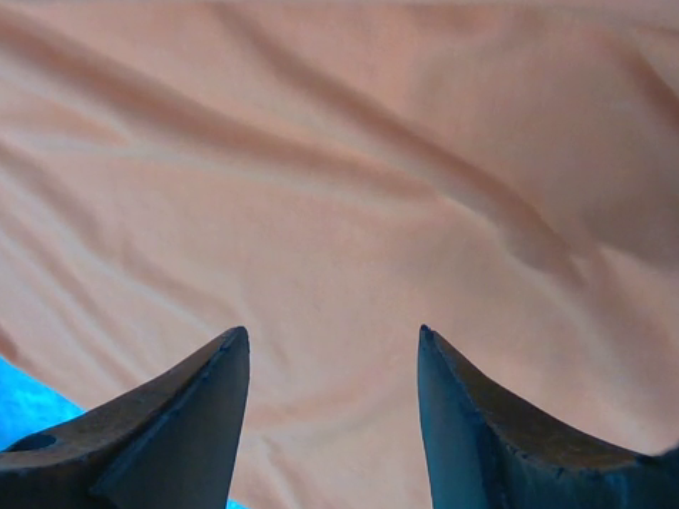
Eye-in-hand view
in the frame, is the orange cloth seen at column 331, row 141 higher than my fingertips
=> yes
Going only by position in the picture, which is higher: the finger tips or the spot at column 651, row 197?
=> the spot at column 651, row 197
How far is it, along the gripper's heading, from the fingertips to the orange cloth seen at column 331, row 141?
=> ~2.6 in
